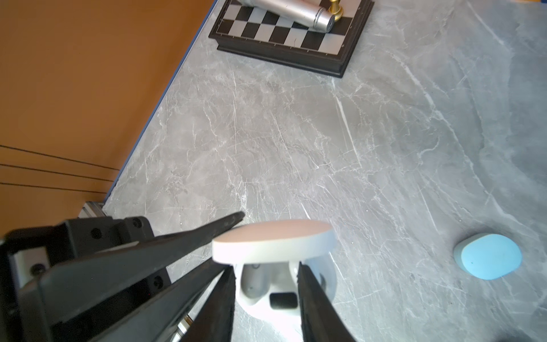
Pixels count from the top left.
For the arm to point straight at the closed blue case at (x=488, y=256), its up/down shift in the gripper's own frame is 0.105 meters down.
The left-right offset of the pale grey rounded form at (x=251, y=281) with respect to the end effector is 0.009 meters to the left.
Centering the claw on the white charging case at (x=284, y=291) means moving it 0.008 meters to the right and 0.013 meters down.
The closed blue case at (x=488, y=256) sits 0.302 meters from the gripper's fingertips.
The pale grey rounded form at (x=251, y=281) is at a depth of 0.102 meters.
